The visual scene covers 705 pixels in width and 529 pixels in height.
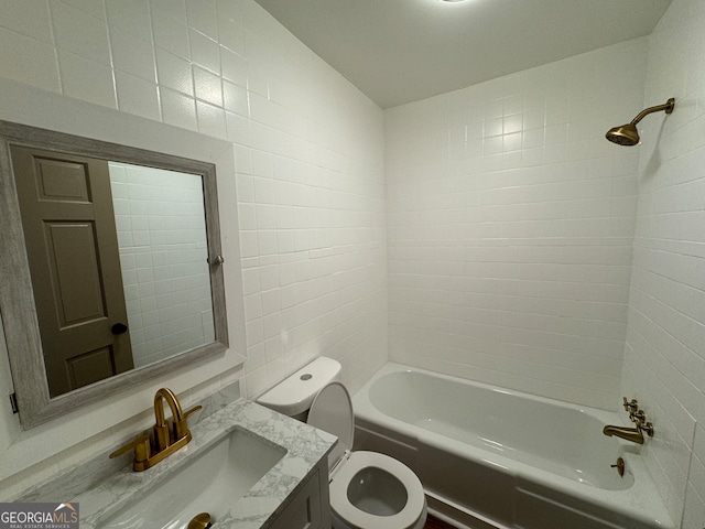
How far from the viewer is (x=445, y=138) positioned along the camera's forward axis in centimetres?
190

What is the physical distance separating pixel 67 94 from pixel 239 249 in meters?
0.60

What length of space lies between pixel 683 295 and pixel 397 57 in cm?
165

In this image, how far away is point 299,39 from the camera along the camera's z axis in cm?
133

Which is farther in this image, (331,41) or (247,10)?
(331,41)

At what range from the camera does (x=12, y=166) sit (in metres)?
0.60

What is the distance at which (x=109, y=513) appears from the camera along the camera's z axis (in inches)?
26.0

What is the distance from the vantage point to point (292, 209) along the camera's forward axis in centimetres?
133

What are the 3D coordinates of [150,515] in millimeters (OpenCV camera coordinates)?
(-544, 675, 730)

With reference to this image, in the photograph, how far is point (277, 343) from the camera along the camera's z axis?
1.28m

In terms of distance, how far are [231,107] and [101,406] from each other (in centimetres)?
105

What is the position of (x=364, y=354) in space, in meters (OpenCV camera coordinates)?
(0.09, 0.66, 1.99)

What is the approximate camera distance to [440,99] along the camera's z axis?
188 centimetres

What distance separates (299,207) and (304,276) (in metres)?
0.35

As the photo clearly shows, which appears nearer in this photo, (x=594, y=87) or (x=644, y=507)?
(x=644, y=507)

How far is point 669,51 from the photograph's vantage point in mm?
1162

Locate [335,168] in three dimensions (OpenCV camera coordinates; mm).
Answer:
(-102, -574, 1615)

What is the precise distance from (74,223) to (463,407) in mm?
2326

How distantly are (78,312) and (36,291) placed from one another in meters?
0.11

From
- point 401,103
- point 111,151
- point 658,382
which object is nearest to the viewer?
point 111,151

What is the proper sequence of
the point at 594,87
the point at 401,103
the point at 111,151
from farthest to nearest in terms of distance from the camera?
the point at 401,103 > the point at 594,87 > the point at 111,151

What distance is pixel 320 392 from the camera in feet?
4.02
